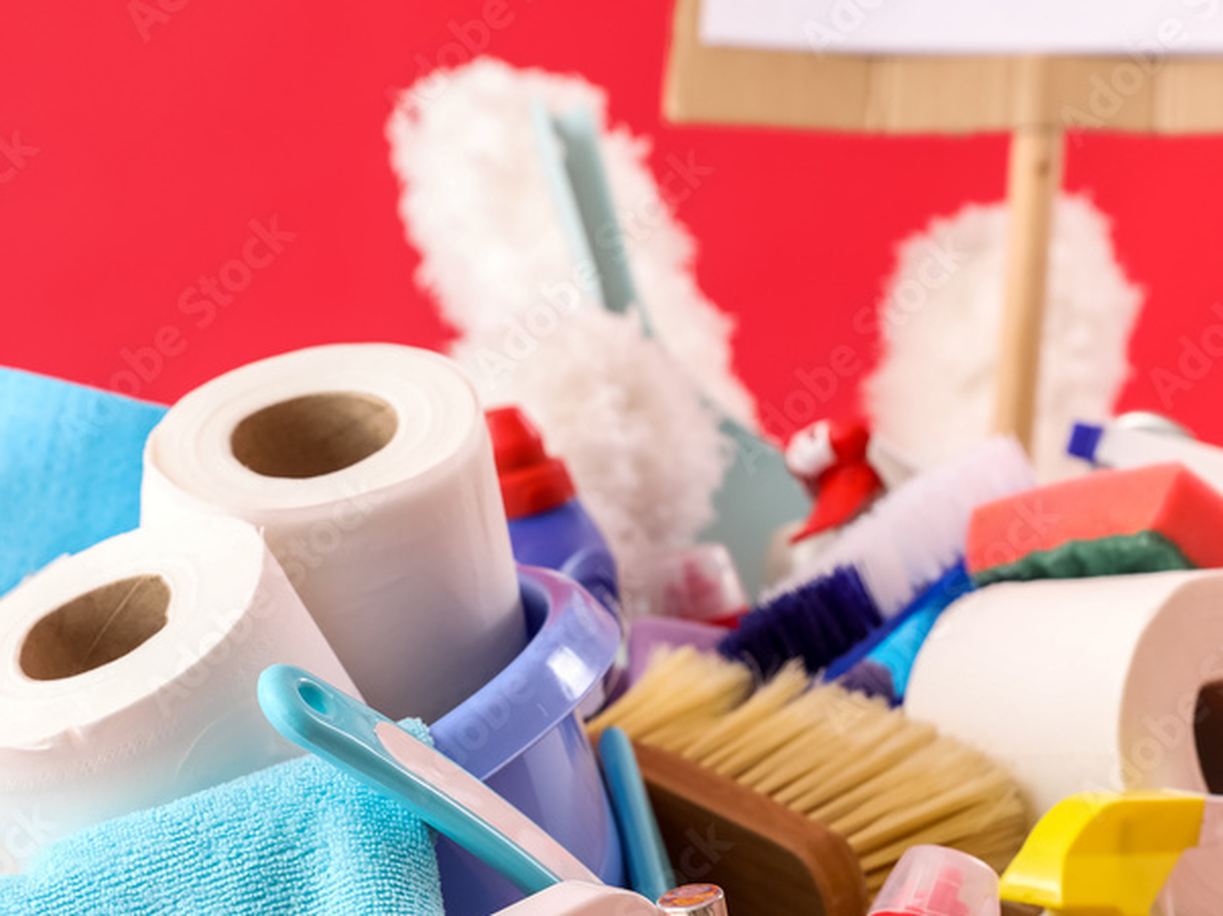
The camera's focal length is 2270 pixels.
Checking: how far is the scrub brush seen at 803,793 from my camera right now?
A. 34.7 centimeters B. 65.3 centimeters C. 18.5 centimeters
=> B
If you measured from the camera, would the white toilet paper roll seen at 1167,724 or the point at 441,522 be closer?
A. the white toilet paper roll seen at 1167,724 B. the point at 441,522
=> B
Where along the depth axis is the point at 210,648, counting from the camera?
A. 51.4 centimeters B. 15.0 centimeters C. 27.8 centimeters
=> A
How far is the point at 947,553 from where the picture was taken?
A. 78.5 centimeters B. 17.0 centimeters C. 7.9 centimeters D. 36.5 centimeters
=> A
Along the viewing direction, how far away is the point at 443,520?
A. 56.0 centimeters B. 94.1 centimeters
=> A
